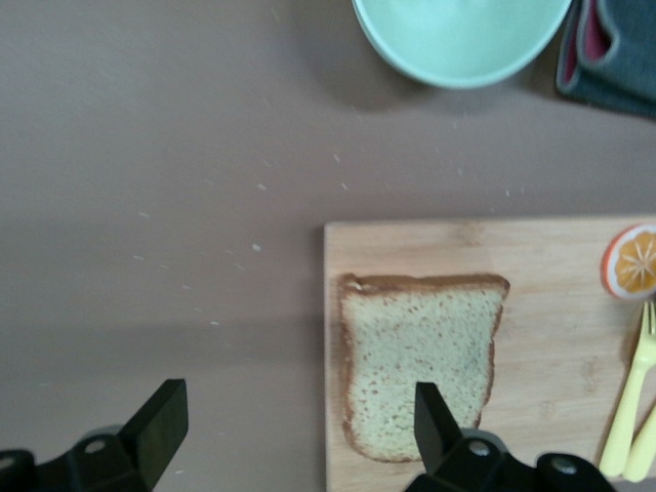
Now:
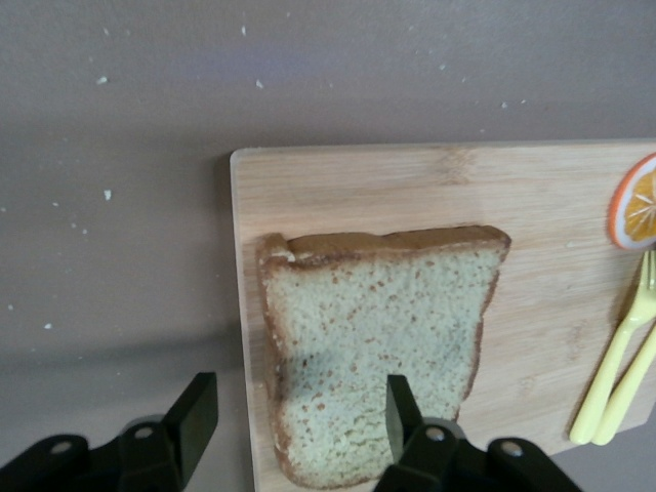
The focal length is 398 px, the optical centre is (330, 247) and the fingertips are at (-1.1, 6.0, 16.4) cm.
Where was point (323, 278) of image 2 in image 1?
[377, 301]
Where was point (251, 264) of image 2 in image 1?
[334, 292]
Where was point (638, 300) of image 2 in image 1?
[643, 343]
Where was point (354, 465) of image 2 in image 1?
[398, 446]
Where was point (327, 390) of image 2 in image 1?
[379, 380]
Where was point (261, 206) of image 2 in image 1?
[342, 256]
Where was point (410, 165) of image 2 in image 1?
[437, 233]
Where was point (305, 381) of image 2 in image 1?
[364, 371]
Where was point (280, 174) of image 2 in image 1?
[353, 237]
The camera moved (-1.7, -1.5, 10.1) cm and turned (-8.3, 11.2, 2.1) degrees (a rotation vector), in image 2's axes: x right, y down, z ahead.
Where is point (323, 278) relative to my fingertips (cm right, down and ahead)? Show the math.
In image 1: (377, 301)
Lens distortion: small
Corrected for the turn = (377, 301) rotated by (8.3, -11.2, -2.1) degrees = (300, 242)
Disparity in y = 242 - 278 = -36 px
Pixels from centre = 242 - 247 = -5 px
Depth = (focal length * move down - pixels from centre * move ahead) / disparity = (398 * (-1.5) - (-5) * 10.1) / (-36) = (-597 - (-50.5)) / (-36) = -546.5 / (-36) = 15.2 cm
Right of the camera = (x - centre x) * depth / focal length = (323 - 330) * 15.2 / 398 = -0.3 cm
Down from the camera = (y - centre y) * depth / focal length = (278 - 247) * 15.2 / 398 = 1.2 cm
Offset = (right, down, depth) - fingertips = (-0.3, 1.2, 15.2) - (-1.1, 6.0, 16.4) = (0.8, -4.8, -1.2) cm
Between the fingers? no
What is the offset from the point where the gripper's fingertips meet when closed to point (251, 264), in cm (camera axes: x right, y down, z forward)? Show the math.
In image 1: (334, 292)
Lens distortion: small
Corrected for the turn = (334, 292) rotated by (8.3, -11.2, -2.1) degrees = (256, 236)
Disparity in y = 236 - 264 = -28 px
Pixels from centre = 236 - 247 = -11 px
Depth = (focal length * move down - pixels from centre * move ahead) / disparity = (398 * (-1.5) - (-11) * 10.1) / (-28) = (-597 - (-111.1)) / (-28) = -485.9 / (-28) = 17.4 cm
Right of the camera = (x - centre x) * depth / focal length = (251 - 330) * 17.4 / 398 = -3.5 cm
Down from the camera = (y - centre y) * depth / focal length = (264 - 247) * 17.4 / 398 = 0.7 cm
Offset = (right, down, depth) - fingertips = (-3.5, 0.7, 17.4) - (-1.1, 6.0, 16.4) = (-2.4, -5.3, 1.0) cm
Between the fingers? no
